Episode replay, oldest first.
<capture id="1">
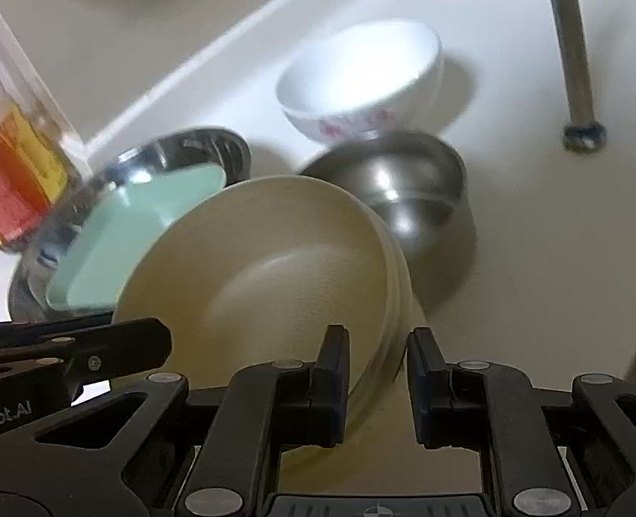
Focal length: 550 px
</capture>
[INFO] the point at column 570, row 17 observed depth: 27.2 centimetres
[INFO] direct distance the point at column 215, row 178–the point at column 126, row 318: 23.7 centimetres
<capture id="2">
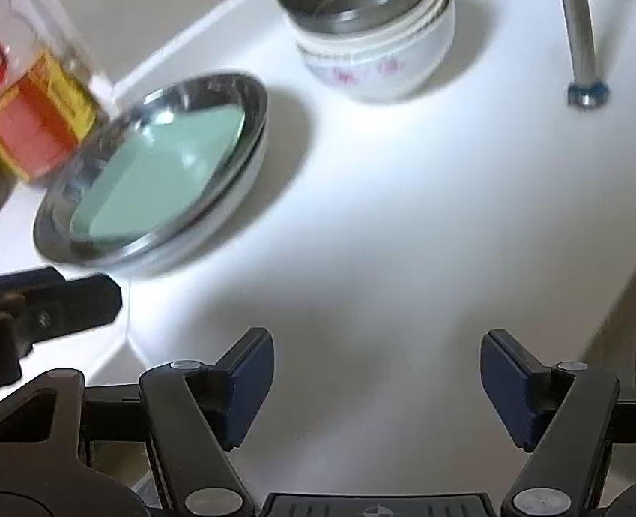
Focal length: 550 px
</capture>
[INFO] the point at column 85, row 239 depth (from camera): 41.1 centimetres
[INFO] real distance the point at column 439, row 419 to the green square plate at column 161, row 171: 31.5 centimetres
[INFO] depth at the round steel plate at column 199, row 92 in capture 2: 45.8 centimetres
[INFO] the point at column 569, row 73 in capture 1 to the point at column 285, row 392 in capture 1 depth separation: 20.6 centimetres
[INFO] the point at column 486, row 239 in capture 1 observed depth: 31.7 centimetres
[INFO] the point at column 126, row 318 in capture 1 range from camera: 19.7 centimetres
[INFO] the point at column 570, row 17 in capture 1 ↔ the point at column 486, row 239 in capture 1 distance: 13.7 centimetres
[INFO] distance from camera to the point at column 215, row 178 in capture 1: 41.9 centimetres
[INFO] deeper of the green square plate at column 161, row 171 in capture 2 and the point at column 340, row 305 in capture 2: the green square plate at column 161, row 171 in capture 2
